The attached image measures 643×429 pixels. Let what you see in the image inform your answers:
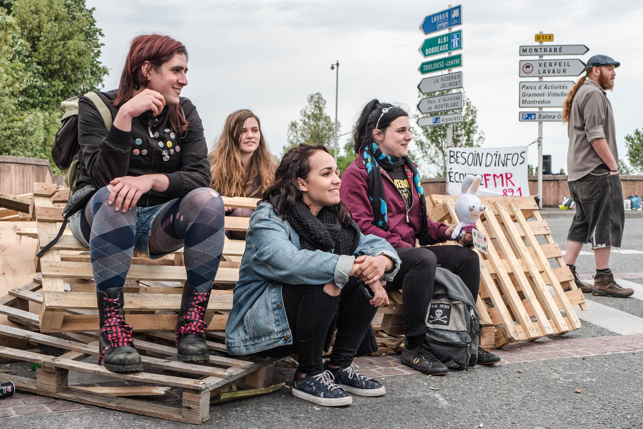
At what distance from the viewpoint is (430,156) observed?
32844mm

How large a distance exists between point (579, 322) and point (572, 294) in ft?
1.26

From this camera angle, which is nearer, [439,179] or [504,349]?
[504,349]

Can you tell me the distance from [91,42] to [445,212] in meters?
34.3

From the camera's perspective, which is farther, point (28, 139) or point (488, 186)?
point (28, 139)

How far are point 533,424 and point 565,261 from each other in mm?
3814

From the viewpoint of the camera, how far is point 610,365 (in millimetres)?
3877

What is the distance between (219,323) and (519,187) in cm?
895

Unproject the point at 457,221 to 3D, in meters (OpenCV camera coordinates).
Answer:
(0.98, 0.05, 4.46)

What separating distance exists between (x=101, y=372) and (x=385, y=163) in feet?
7.15

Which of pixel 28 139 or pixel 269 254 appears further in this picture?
pixel 28 139

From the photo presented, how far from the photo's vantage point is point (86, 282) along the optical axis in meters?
3.29

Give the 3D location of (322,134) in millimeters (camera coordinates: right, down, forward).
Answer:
(80, -6434, 49625)

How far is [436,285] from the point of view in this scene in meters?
3.77

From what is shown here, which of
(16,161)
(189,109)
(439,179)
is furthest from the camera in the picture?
(439,179)

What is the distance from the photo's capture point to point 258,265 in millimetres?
3023

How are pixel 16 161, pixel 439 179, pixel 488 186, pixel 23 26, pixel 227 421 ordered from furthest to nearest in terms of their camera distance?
1. pixel 23 26
2. pixel 439 179
3. pixel 16 161
4. pixel 488 186
5. pixel 227 421

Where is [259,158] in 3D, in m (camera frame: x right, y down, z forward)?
(-0.54, -0.49, 5.36)

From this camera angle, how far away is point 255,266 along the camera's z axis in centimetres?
304

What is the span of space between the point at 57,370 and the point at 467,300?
2.28m

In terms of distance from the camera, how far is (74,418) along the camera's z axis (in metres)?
2.69

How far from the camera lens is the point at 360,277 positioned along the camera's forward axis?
9.62 feet

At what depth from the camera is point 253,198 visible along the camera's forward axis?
15.5 ft
